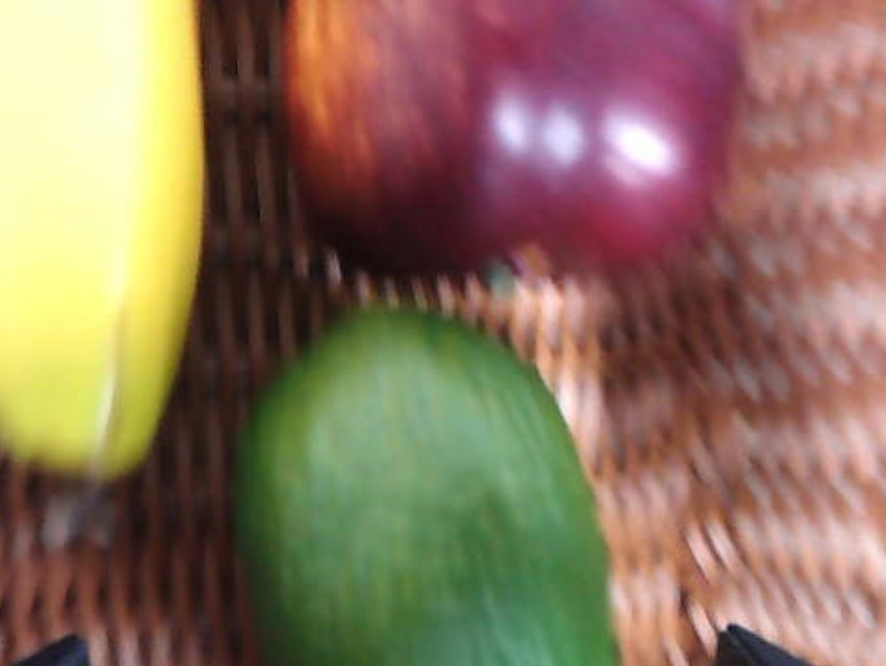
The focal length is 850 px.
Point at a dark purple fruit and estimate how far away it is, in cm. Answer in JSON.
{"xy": [543, 120], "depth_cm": 10.1}
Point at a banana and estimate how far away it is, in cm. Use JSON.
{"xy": [49, 208], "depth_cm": 10.4}
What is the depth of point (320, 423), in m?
0.111
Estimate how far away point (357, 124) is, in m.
0.105
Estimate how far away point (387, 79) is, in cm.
10.0
